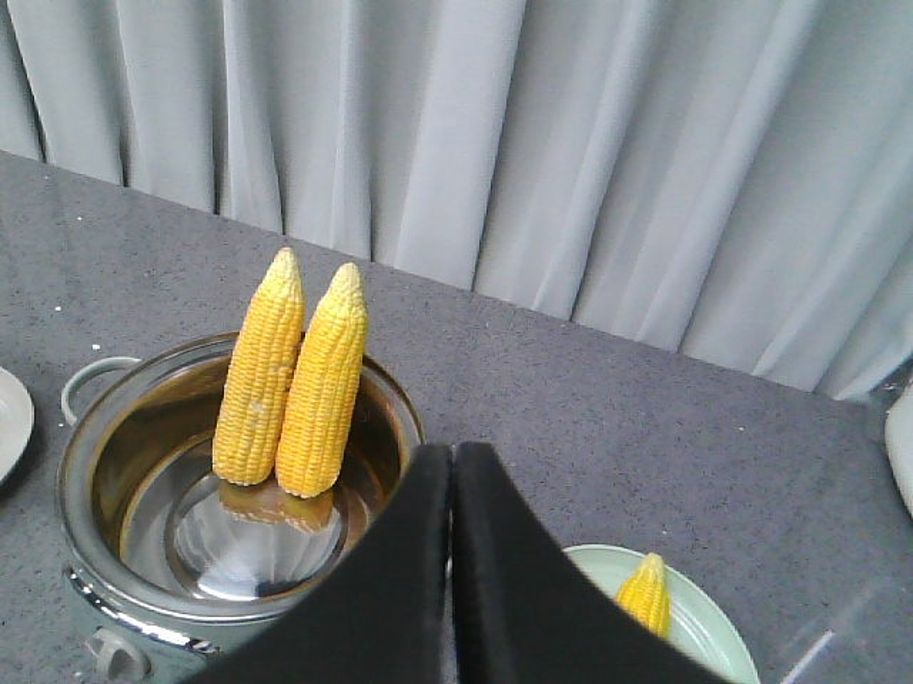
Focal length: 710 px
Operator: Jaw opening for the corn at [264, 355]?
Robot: 4.4 centimetres.
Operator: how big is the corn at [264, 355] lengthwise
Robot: 17.9 centimetres.
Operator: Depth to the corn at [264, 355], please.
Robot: 51.1 centimetres.
